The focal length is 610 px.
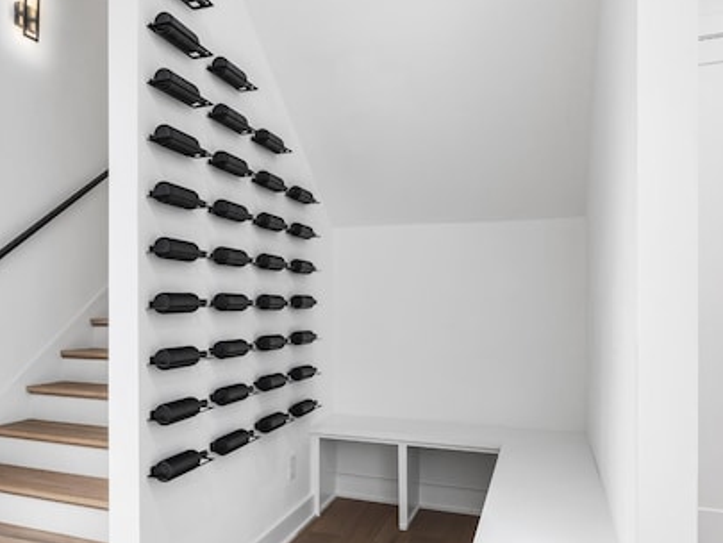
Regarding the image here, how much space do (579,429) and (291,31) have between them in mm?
2387

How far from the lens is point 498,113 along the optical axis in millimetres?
2822

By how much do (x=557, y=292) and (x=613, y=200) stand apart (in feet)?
4.64

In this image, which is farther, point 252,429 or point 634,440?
point 252,429

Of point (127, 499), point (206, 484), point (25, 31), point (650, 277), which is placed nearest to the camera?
point (650, 277)

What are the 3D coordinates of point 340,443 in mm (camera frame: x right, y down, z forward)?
(-130, 1018, 3540)

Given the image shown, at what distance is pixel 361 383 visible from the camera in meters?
3.55

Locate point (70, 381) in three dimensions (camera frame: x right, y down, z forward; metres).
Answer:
(-1.60, 0.60, 3.17)

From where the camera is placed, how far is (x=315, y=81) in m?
2.82

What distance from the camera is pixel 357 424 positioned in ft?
10.8

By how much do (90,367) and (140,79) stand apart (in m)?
1.85

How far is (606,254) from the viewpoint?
2155 mm

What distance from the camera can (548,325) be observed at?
3.30 metres

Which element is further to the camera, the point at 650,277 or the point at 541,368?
the point at 541,368

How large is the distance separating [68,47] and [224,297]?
2.14 meters

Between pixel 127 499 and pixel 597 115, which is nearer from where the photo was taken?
pixel 127 499

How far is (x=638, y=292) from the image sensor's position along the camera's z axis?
4.53 feet

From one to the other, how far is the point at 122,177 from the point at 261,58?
3.87 feet

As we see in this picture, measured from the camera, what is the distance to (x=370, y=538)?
291cm

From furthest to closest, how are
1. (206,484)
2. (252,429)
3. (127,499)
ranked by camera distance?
1. (252,429)
2. (206,484)
3. (127,499)

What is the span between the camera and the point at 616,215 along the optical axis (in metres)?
1.84

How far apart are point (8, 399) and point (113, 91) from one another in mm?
1830

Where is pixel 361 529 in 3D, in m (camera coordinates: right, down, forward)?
(0.00, 1.31, 3.03)
